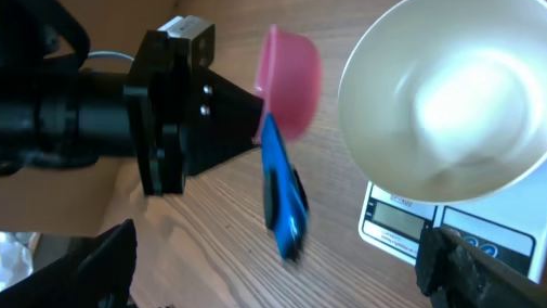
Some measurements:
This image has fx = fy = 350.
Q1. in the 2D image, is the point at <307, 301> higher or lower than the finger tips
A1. lower

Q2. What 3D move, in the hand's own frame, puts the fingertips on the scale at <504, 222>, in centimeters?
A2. right by 16.9 centimeters, down by 11.6 centimeters and forward by 13.8 centimeters

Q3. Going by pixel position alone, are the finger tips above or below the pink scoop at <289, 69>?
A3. below

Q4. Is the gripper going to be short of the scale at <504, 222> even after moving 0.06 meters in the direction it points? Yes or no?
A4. yes

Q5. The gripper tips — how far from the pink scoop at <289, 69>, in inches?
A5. 5.5 inches

